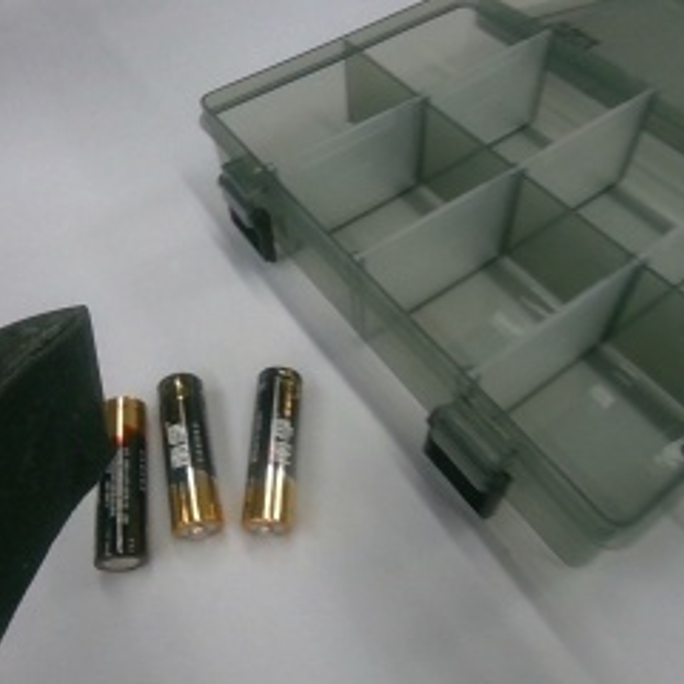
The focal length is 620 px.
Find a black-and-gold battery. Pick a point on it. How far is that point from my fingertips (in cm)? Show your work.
Where the fingertips would meet: pixel (401, 378), depth ≈ 11.2 cm
Black-and-gold battery: pixel (195, 511), depth ≈ 16.9 cm
Forward = object depth − fingertip depth = 16.9 − 11.2 = 5.7 cm
Right of the fingertips ≈ -5.2 cm
Down from the fingertips ≈ 4.0 cm
Total distance = √(forward² + right² + down²) = √(5.7² + (-5.2)² + 4.0²) = 8.7 cm
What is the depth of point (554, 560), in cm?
16.7
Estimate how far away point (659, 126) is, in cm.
21.8
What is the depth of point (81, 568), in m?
0.171
